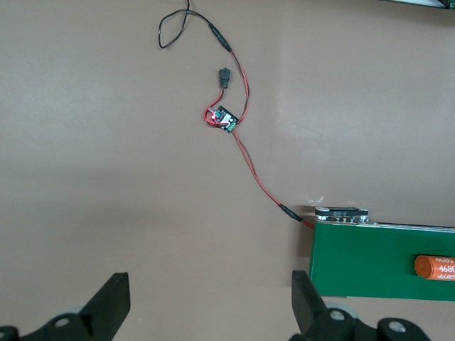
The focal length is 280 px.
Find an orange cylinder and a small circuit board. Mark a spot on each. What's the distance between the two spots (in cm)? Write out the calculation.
Orange cylinder: pixel (435, 266), depth ≈ 52.3 cm
Small circuit board: pixel (226, 118), depth ≈ 56.3 cm
Gap across the image ≈ 49.5 cm
Depth gap = 56.3 - 52.3 = 4.0 cm
Distance = √(gap across the image² + depth gap²) = √(49.5² + 4.0²) = 49.7 cm
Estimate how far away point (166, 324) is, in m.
0.618
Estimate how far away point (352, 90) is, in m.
0.578
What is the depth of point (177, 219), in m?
0.593
